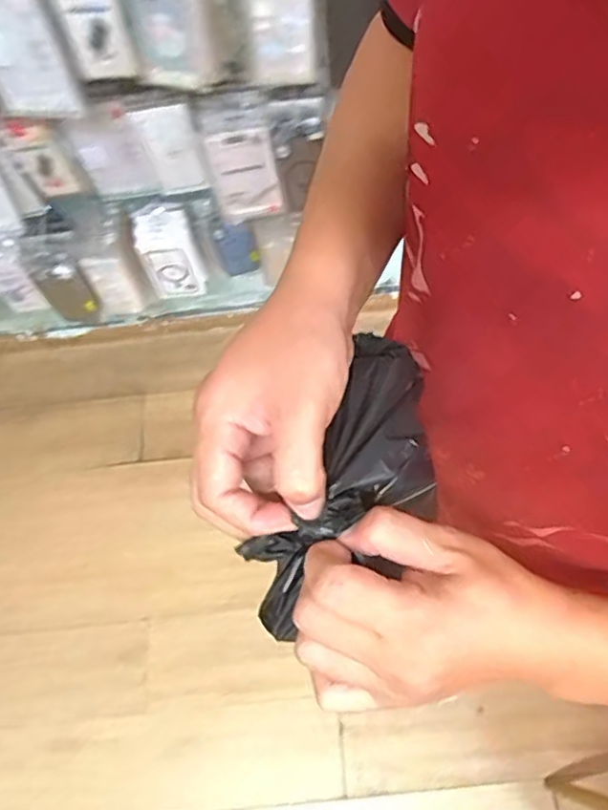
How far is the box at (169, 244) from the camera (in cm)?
122.9
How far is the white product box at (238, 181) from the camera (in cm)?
102.1
